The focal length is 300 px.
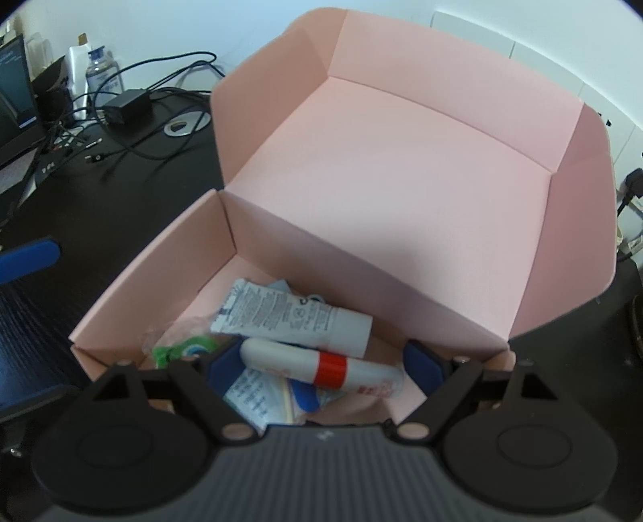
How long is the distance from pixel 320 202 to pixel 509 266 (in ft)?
0.32

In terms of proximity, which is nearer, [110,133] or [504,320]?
[504,320]

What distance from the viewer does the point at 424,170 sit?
0.463ft

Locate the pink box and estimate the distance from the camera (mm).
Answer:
[160, 273], 141 mm

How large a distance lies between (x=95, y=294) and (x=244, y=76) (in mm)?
180

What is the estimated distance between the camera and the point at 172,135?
0.28 metres

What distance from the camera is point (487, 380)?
0.253 ft

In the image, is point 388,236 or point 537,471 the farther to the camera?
point 388,236

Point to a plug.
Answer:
(634, 183)

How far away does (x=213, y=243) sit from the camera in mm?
168

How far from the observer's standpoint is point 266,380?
5.09 inches

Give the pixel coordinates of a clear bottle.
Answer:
(103, 72)

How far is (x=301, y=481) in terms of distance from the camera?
40 millimetres

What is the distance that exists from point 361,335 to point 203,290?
103 millimetres

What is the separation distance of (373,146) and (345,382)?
0.12m

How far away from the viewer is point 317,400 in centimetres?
13.9

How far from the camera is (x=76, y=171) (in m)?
0.25

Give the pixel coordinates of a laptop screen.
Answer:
(14, 88)

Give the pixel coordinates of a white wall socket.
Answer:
(625,133)

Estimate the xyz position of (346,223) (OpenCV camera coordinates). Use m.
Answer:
(0.011, -0.024, 0.138)

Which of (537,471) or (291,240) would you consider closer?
(537,471)

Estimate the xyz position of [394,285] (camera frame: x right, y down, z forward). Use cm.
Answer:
(3.2, 0.5, 13.0)

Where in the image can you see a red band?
(321,363)
